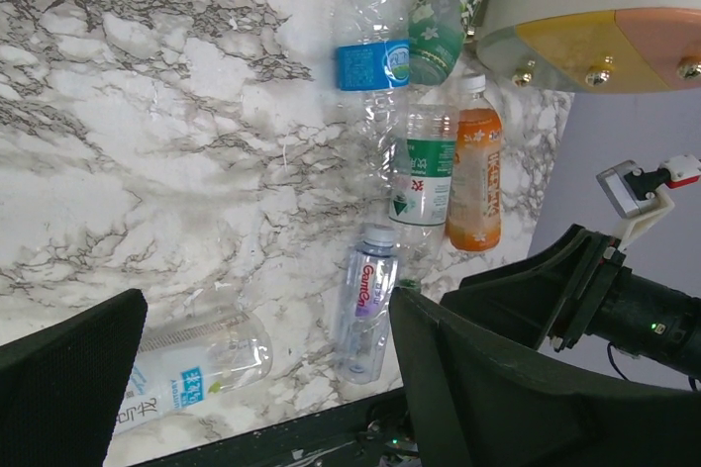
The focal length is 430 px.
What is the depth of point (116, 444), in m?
0.381
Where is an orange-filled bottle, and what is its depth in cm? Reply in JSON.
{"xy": [473, 222], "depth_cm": 54.2}
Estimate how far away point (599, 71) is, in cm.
43.7
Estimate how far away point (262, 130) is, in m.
0.385
